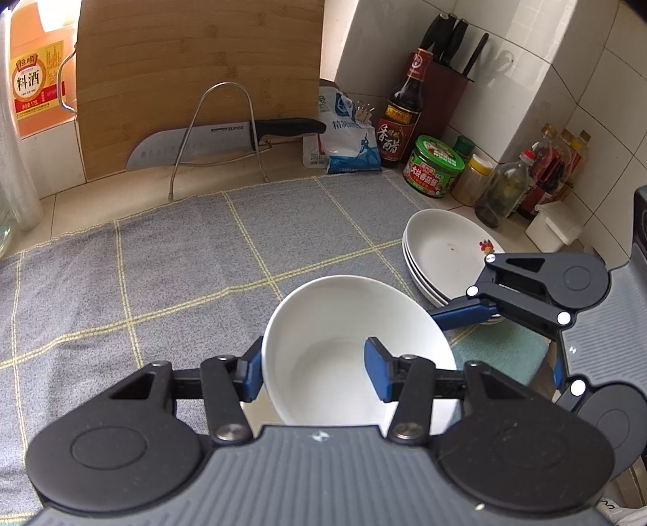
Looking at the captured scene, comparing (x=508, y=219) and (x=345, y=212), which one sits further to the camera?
(x=508, y=219)

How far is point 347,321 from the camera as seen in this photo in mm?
180

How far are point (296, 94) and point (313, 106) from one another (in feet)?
0.128

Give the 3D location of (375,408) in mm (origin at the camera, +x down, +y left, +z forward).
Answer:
(80, -32, 162)

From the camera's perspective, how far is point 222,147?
0.361 metres

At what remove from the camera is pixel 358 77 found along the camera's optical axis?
1.569 feet

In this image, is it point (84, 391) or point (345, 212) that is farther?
point (345, 212)

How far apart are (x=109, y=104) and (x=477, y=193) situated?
615 millimetres

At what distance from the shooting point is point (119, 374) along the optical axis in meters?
0.206

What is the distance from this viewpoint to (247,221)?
360 millimetres

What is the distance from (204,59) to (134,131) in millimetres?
123

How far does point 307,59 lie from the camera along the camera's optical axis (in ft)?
1.209

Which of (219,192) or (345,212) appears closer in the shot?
(219,192)

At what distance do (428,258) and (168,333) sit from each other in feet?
1.032

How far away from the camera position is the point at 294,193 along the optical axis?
1.368ft

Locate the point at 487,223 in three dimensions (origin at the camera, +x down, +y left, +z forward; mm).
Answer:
(-93, -324, 515)

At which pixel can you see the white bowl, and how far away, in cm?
(344,323), 18.0 cm

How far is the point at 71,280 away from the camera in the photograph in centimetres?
23.9
